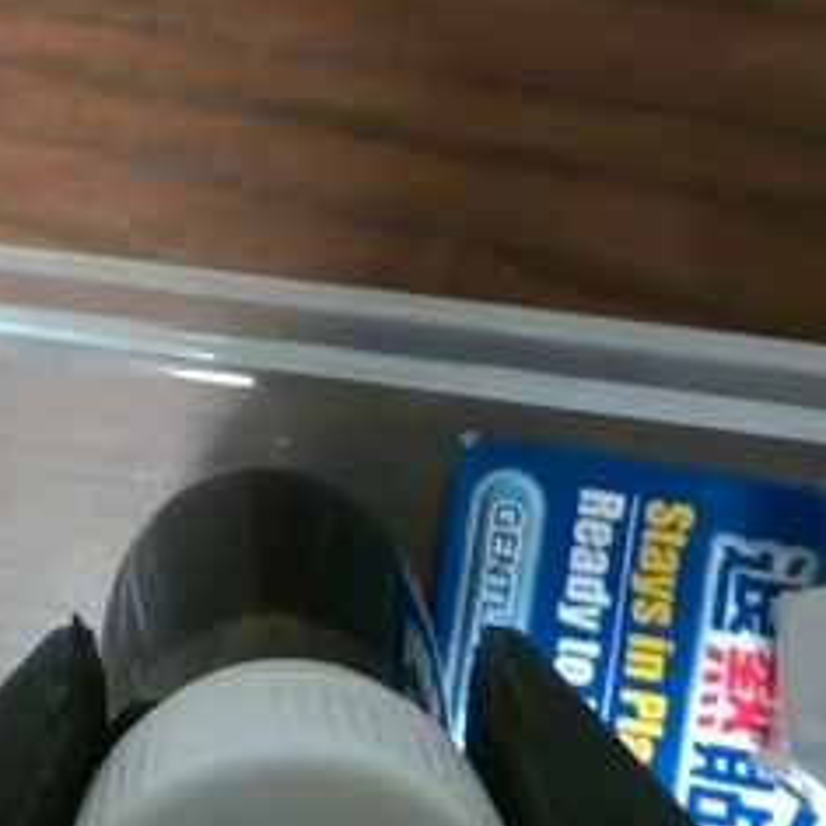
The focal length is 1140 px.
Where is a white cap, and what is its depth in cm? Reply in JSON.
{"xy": [285, 813], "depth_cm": 6.6}
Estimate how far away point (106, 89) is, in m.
0.187
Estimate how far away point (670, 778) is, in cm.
13.9
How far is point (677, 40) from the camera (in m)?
0.176
